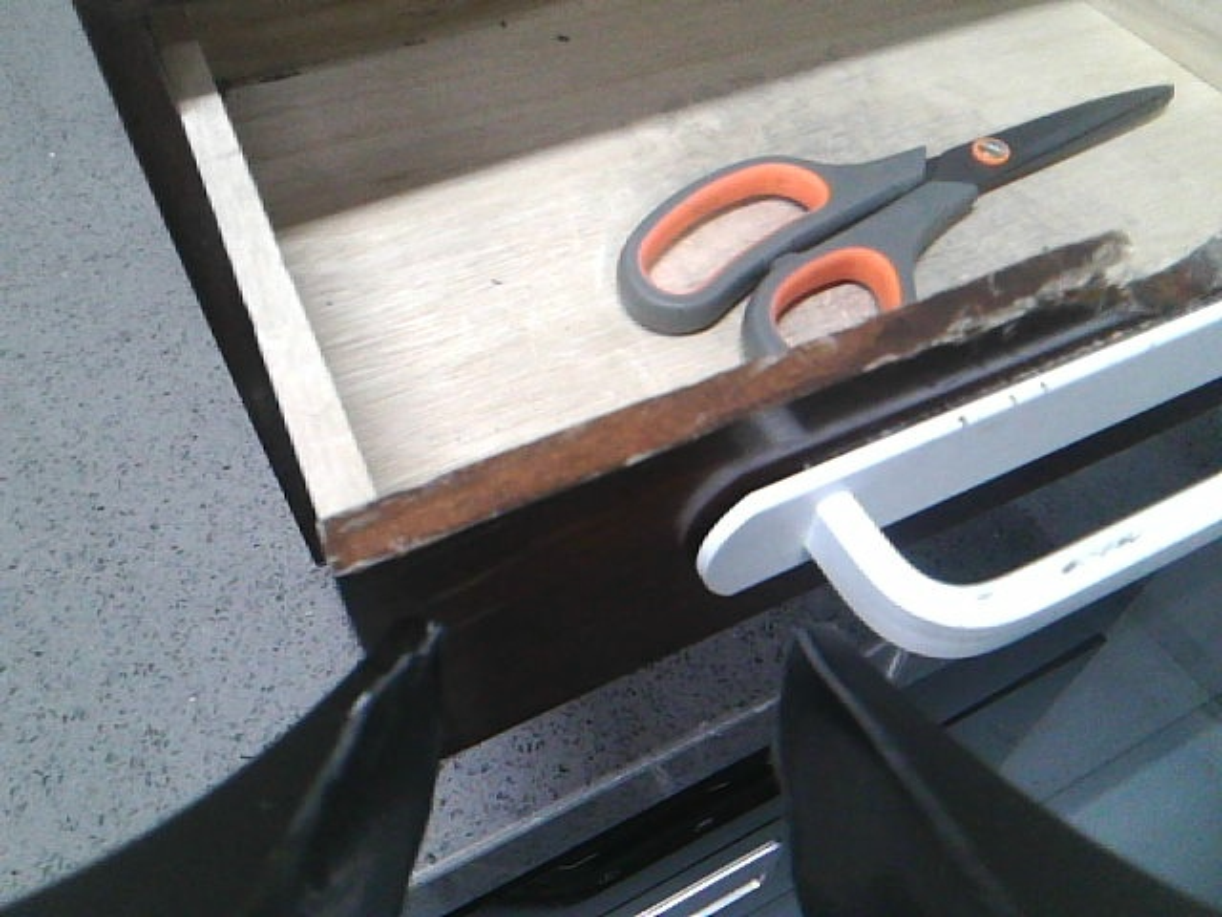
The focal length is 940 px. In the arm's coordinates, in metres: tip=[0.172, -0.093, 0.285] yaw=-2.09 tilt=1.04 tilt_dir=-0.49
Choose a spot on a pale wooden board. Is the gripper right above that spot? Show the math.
Pale wooden board: pixel (455, 186)
Going straight down, the gripper lands at: (612, 853)
Error right in the image: about -0.049 m
Error up in the image: about 0.189 m
Image right, in the arm's axes = (cos(yaw), sin(yaw)) = (cos(-2.09), sin(-2.09)) = (-0.496, -0.868)
Image up, in the arm's axes = (-sin(yaw), cos(yaw)) = (0.868, -0.496)
Move = error right * image right + error up * image up = -0.049 * (-0.496, -0.868) + 0.189 * (0.868, -0.496) = (0.188, -0.051) m
New position = tip + move = (0.172, -0.093) + (0.188, -0.051) = (0.360, -0.144) m
Distance to move = sqrt(0.188^2 + (-0.051)^2) = 0.195 m
Lined up (within 0.02 m)? 0.195 >= 0.02, so no
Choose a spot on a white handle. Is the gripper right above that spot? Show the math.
White handle: pixel (930, 616)
Going straight down, the gripper lands at: (612, 853)
Error right in the image: about 0.050 m
Error up in the image: about 0.022 m
Image right, in the arm's axes = (cos(yaw), sin(yaw)) = (cos(-2.09), sin(-2.09)) = (-0.496, -0.868)
Image up, in the arm's axes = (-sin(yaw), cos(yaw)) = (0.868, -0.496)
Move = error right * image right + error up * image up = 0.050 * (-0.496, -0.868) + 0.022 * (0.868, -0.496) = (-0.006, -0.054) m
New position = tip + move = (0.172, -0.093) + (-0.006, -0.054) = (0.166, -0.147) m
Distance to move = sqrt((-0.006)^2 + (-0.054)^2) = 0.054 m
Lined up (within 0.02 m)? 0.054 >= 0.02, so no
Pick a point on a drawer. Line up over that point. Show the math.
Drawer: pixel (401, 186)
Going straight down, the gripper lands at: (612, 853)
Error right in the image: about -0.064 m
Error up in the image: about 0.187 m
Image right, in the arm's axes = (cos(yaw), sin(yaw)) = (cos(-2.09), sin(-2.09)) = (-0.496, -0.868)
Image up, in the arm's axes = (-sin(yaw), cos(yaw)) = (0.868, -0.496)
Move = error right * image right + error up * image up = -0.064 * (-0.496, -0.868) + 0.187 * (0.868, -0.496) = (0.194, -0.037) m
New position = tip + move = (0.172, -0.093) + (0.194, -0.037) = (0.366, -0.130) m
Distance to move = sqrt(0.194^2 + (-0.037)^2) = 0.197 m
Lined up before moving (within 0.02 m)? 0.197 >= 0.02, so no
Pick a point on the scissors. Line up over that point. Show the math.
Scissors: pixel (881, 211)
Going straight down, the gripper lands at: (612, 853)
Error right in the image: about 0.076 m
Error up in the image: about 0.170 m
Image right, in the arm's axes = (cos(yaw), sin(yaw)) = (cos(-2.09), sin(-2.09)) = (-0.496, -0.868)
Image up, in the arm's axes = (-sin(yaw), cos(yaw)) = (0.868, -0.496)
Move = error right * image right + error up * image up = 0.076 * (-0.496, -0.868) + 0.170 * (0.868, -0.496) = (0.110, -0.150) m
New position = tip + move = (0.172, -0.093) + (0.110, -0.150) = (0.282, -0.243) m
Distance to move = sqrt(0.110^2 + (-0.150)^2) = 0.186 m
Lined up before moving (within 0.02 m)? 0.186 >= 0.02, so no
